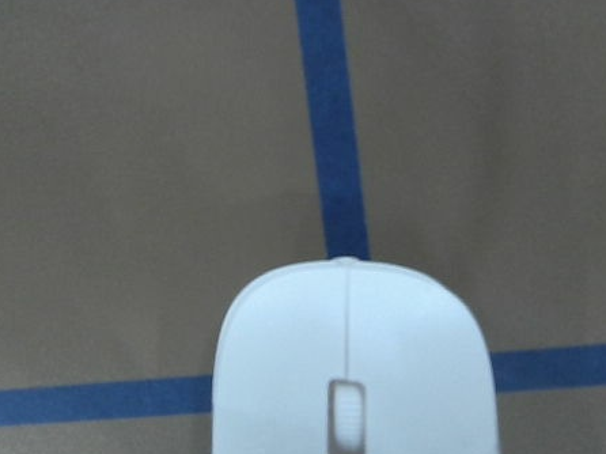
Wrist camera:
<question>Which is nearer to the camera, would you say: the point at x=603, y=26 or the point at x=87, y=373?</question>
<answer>point at x=603, y=26</answer>
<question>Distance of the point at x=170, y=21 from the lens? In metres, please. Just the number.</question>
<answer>0.143</answer>
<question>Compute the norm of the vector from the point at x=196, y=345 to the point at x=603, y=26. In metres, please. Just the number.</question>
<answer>0.119</answer>
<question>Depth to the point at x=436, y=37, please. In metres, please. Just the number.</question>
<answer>0.138</answer>
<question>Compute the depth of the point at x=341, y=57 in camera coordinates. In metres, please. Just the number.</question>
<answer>0.141</answer>
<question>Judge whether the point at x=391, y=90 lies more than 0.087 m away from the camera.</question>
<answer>yes</answer>
